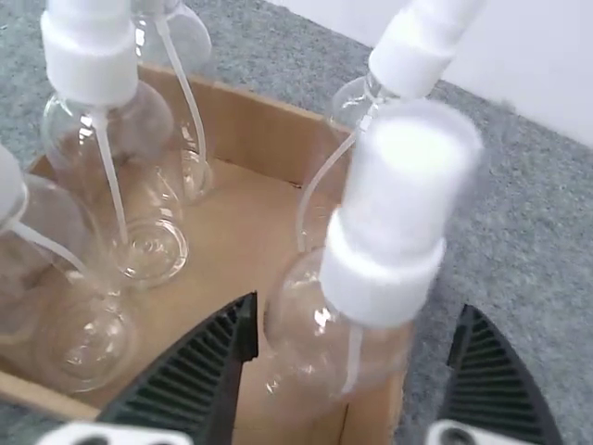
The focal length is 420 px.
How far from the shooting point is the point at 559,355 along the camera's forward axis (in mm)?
217

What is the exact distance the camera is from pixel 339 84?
310 millimetres

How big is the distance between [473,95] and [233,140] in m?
0.21

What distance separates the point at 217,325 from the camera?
0.11 metres

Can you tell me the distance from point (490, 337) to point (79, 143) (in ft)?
0.43

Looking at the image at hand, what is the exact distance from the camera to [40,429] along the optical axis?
16.1 centimetres

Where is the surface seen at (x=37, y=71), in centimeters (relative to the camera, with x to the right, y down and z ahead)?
(-16.7, -9.4, 26.0)

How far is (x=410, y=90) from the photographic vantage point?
0.14 meters

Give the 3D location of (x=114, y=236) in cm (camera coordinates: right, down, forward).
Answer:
(-9.3, 0.7, 20.4)

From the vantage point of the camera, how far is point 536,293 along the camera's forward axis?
0.23 metres

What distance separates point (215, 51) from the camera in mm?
303

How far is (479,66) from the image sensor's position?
31.7 cm

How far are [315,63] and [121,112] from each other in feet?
0.72

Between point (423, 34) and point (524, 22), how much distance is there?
21.1 centimetres

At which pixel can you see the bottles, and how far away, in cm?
(112, 130), 13.0 cm

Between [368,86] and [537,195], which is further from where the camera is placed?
[537,195]

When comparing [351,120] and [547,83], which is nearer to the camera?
[351,120]
